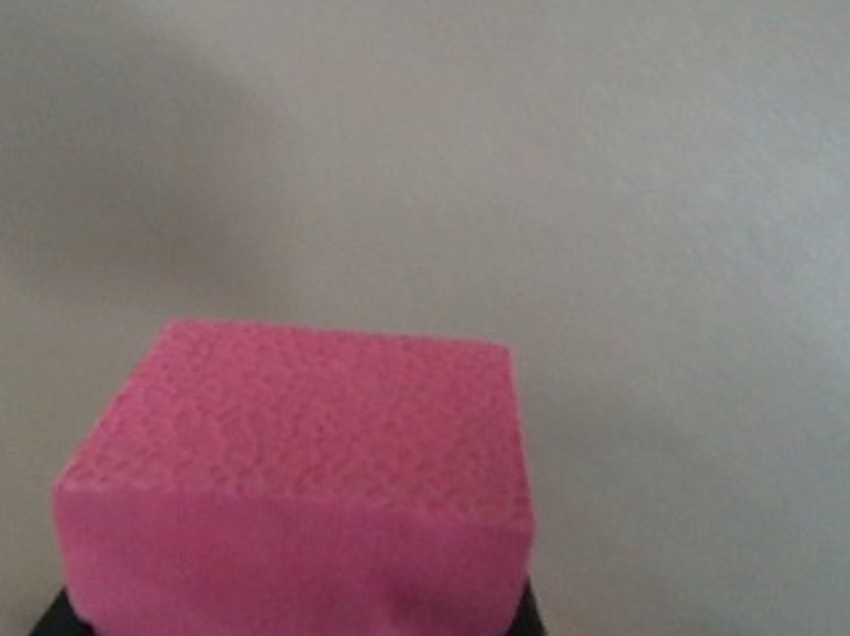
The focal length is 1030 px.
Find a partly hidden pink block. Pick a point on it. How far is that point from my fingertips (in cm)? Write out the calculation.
Where the fingertips would meet: pixel (305, 622), depth ≈ 16.4 cm
Partly hidden pink block: pixel (294, 508), depth ≈ 11.9 cm
Ahead = object depth − fingertip depth = 11.9 − 16.4 = -4.5 cm
Right of the fingertips ≈ 0.2 cm
Down from the fingertips ≈ -3.1 cm
Distance = √(ahead² + right² + down²) = √((-4.5)² + 0.2² + (-3.1)²) = 5.5 cm
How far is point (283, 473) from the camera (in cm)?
12.5
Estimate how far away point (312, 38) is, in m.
0.28
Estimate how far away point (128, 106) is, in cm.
29.1
